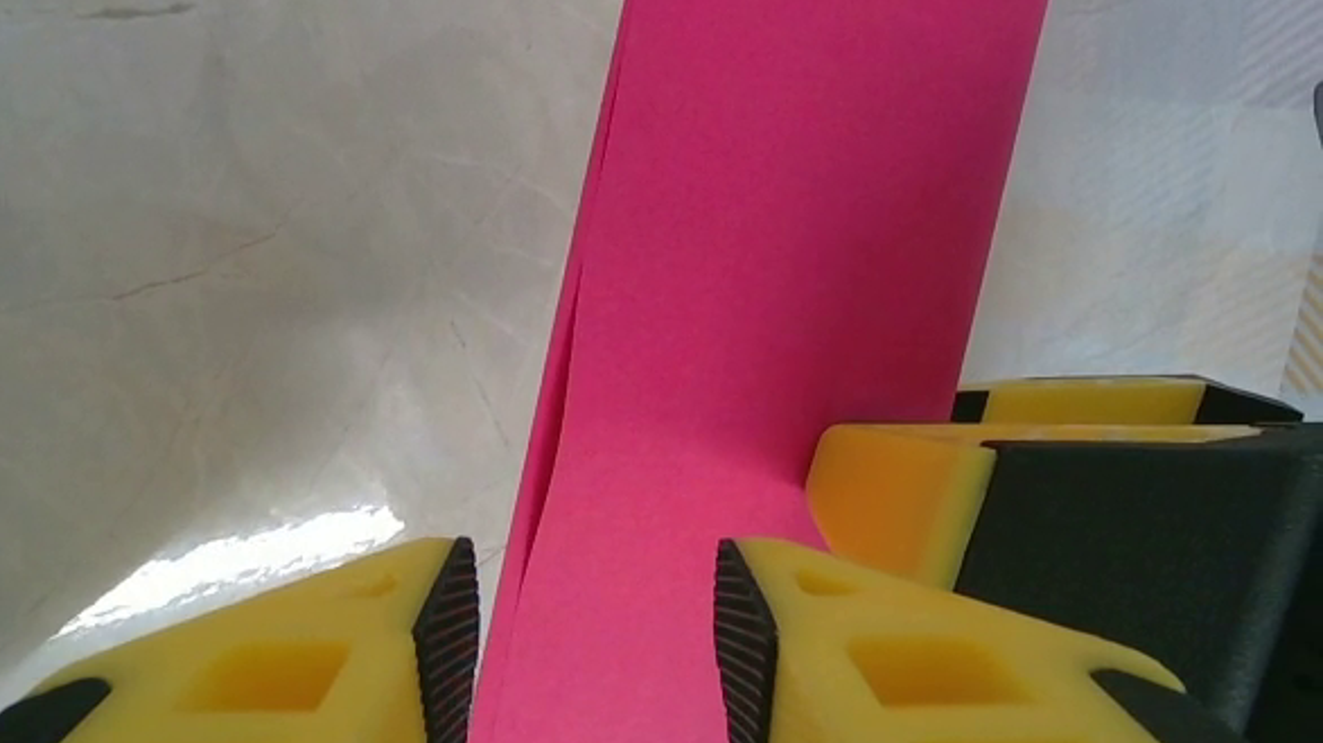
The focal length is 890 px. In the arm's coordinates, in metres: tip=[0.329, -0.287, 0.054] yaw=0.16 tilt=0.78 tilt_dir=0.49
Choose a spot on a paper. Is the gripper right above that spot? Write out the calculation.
Paper: at (829, 39)
Spot straight below the gripper: (417, 472)
Error right in the image ≈ 0.077 m
Error up in the image ≈ 0.054 m
Image right, in the arm's axes = (cos(yaw), sin(yaw)) = (cos(0.16), sin(0.16)) = (0.987, 0.159)
Image up, in the arm's axes = (-sin(yaw), cos(yaw)) = (-0.159, 0.987)
Move = error right × image right + error up × image up = 0.077 × (0.987, 0.159) + 0.054 × (-0.159, 0.987) = (0.067, 0.066) m
New position = tip + move = (0.329, -0.287) + (0.067, 0.066) = (0.396, -0.221) m
Distance to move = √(0.067² + 0.066²) = 0.094 m
Lined up (within 0.02 m)? 0.094 ≥ 0.02, so no
